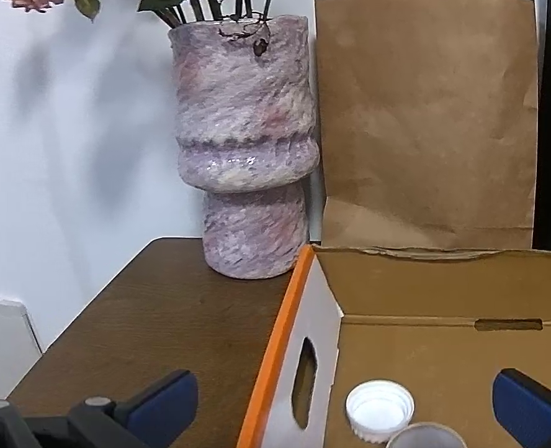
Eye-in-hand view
* **pixel 233,60 camera depth:** 360 mm
* **estimated depth of pixel 197,434:** 276 mm
* **pixel 340,288 vs pixel 29,43 nearer:** pixel 340,288
* **Euclidean distance pixel 340,288 to pixel 197,434:** 158 mm
* **pixel 360,18 z-depth:** 396 mm
* **farther target (pixel 301,446, pixel 397,60):** pixel 397,60
